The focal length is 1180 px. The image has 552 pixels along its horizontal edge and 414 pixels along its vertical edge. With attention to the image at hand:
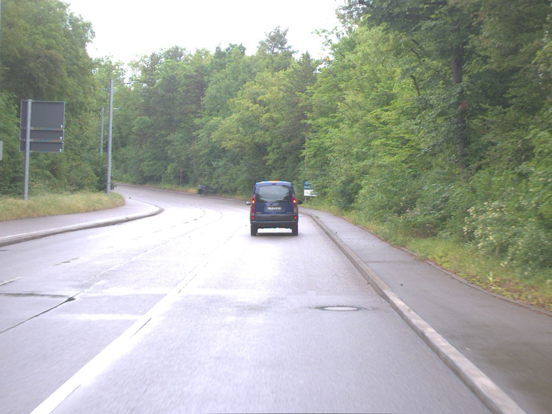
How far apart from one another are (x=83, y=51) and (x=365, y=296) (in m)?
62.7

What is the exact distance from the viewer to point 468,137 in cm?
3071

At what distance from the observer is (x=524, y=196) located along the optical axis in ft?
68.2

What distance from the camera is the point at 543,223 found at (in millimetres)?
17877

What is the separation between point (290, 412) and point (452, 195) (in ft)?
78.8

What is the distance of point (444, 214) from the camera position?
3261cm

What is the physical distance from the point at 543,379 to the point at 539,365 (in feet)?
2.44

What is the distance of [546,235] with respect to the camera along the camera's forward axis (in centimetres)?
1776

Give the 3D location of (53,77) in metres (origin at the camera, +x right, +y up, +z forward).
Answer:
(-13.10, 7.57, 69.91)

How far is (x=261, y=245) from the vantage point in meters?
32.9

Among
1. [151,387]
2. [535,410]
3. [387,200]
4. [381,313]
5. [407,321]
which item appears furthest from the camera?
[387,200]

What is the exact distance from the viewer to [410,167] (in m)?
46.0

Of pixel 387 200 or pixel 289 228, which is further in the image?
pixel 387 200

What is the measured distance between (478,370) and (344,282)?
11.1 metres

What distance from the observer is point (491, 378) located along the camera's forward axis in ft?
30.6

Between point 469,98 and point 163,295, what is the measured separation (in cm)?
1456

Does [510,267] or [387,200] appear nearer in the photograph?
[510,267]

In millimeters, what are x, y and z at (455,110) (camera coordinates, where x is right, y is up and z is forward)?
(4647, 2482, 30497)

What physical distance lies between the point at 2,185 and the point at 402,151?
16.0m

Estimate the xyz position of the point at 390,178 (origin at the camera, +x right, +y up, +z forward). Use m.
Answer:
(5.03, 1.26, 51.64)

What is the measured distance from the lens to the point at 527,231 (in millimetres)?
17815

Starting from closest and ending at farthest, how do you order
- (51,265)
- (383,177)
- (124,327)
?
1. (124,327)
2. (51,265)
3. (383,177)

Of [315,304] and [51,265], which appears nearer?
[315,304]
